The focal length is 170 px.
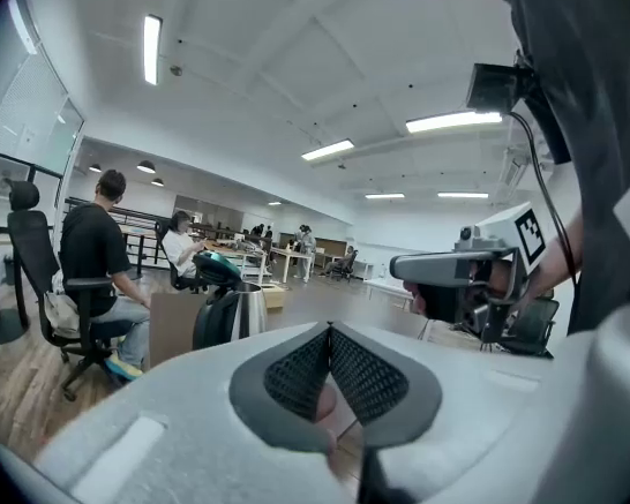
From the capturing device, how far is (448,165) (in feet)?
10.210

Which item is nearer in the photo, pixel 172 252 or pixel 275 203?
pixel 172 252

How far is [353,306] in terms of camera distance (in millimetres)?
1046

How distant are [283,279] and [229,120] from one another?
3992 millimetres

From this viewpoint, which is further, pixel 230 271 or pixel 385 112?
pixel 385 112

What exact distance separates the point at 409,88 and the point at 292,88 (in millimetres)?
1995

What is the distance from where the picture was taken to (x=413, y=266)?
0.516 feet

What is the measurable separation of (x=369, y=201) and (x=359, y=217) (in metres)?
0.746

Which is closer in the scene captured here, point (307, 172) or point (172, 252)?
point (172, 252)

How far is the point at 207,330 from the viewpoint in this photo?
0.905 feet

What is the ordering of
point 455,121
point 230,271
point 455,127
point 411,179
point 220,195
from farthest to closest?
point 220,195 → point 411,179 → point 455,127 → point 455,121 → point 230,271

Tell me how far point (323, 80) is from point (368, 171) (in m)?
2.834

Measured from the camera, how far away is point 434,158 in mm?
3080

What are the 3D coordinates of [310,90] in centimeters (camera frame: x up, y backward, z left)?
(283.7, -235.8, 13.3)

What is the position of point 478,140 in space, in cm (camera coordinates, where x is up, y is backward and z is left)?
(206.3, -205.6, -302.4)

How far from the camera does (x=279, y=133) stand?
12.048 feet

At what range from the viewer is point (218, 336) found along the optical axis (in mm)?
303

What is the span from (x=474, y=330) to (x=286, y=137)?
4.764 meters

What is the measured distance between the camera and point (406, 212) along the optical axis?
5.371 meters

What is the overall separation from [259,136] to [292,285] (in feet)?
12.309

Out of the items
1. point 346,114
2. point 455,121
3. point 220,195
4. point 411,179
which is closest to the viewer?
point 455,121

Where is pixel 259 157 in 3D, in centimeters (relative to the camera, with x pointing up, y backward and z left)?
(226.6, -380.8, 139.2)

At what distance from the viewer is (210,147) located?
9.981ft
